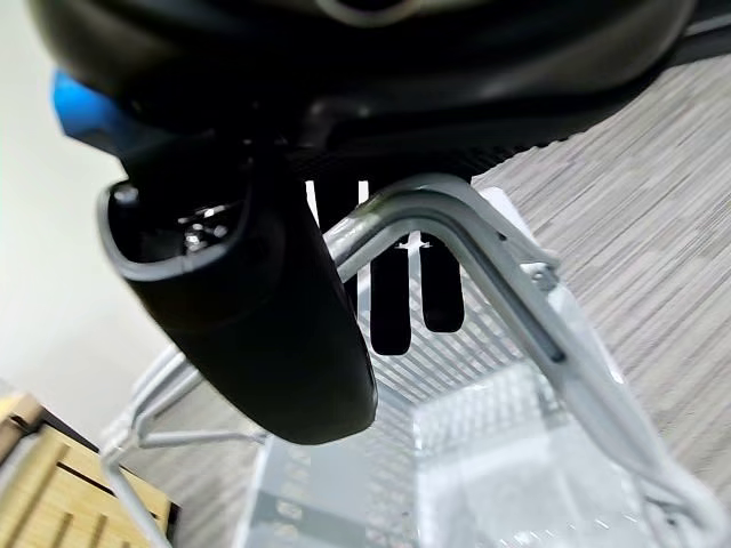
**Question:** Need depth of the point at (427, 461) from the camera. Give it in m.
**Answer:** 0.398

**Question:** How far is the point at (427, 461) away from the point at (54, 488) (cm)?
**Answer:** 104.1

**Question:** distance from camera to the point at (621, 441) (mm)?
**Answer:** 100

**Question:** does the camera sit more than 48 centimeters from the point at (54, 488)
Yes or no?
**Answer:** yes

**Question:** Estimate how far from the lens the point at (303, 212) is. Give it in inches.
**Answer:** 2.4

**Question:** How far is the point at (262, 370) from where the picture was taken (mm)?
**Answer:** 65

